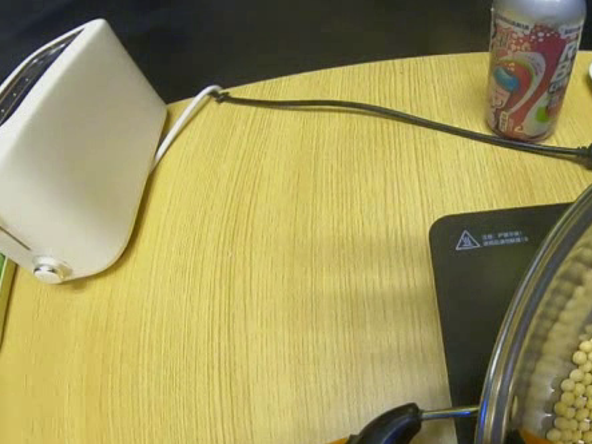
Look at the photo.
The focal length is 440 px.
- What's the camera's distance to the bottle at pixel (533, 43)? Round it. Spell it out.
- Twenty-one centimetres.
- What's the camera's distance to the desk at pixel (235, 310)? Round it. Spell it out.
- Twenty-eight centimetres.
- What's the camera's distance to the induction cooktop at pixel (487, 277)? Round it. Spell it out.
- Twenty-two centimetres.
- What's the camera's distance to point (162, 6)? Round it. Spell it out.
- Forty-three centimetres.
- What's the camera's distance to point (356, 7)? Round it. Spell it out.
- Forty-two centimetres.
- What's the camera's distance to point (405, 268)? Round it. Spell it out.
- Twenty-six centimetres.
